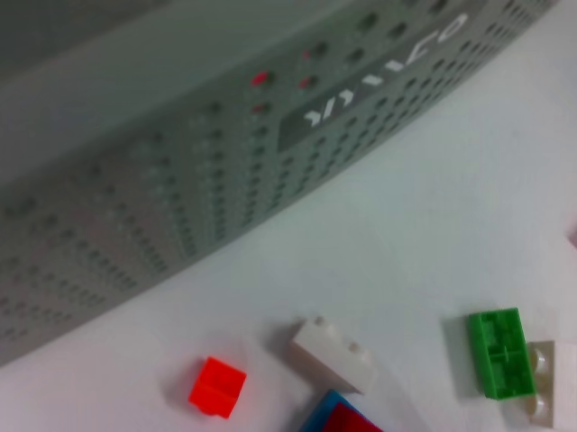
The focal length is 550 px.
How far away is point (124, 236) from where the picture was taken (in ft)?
0.39

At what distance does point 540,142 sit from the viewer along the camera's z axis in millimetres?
238

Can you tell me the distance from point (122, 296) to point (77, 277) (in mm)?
49

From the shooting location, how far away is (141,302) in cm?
20.5

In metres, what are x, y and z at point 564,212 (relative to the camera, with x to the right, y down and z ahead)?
(0.118, -0.003, 0.232)

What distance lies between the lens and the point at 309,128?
125mm

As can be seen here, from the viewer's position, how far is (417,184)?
228mm

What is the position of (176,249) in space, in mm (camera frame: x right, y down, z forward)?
(-30, 9, 157)

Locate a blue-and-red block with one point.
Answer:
(338, 419)

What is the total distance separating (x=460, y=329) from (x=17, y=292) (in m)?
0.16

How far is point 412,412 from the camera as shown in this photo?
0.21 m

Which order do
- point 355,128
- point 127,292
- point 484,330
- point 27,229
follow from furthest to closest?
point 484,330 > point 127,292 > point 355,128 > point 27,229

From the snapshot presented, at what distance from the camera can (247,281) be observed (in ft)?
0.69

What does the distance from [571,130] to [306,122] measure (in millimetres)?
171

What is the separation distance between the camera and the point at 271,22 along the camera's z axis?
62mm

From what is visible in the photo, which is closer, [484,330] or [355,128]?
[355,128]

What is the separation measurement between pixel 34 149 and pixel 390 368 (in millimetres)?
181

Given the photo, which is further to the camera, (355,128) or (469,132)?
(469,132)
